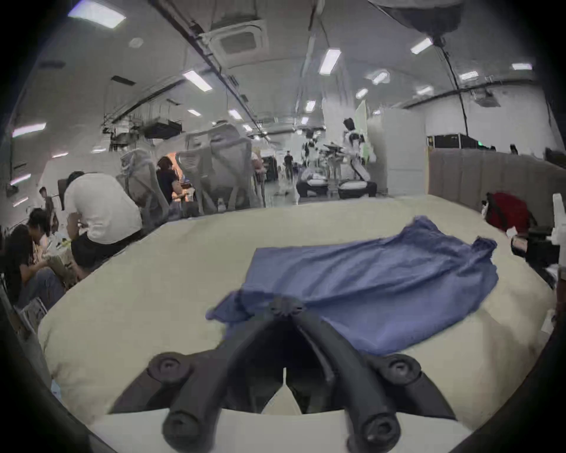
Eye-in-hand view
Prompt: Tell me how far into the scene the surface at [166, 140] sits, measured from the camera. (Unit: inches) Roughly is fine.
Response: 215 in

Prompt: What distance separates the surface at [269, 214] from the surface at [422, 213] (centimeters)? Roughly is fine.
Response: 77 cm

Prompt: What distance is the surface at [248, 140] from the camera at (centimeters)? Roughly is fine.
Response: 89 cm

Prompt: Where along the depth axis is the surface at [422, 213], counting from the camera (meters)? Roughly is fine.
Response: 0.61 m

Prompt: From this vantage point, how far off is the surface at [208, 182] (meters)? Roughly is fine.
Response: 1.01 m

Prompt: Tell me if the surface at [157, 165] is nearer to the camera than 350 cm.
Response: Yep

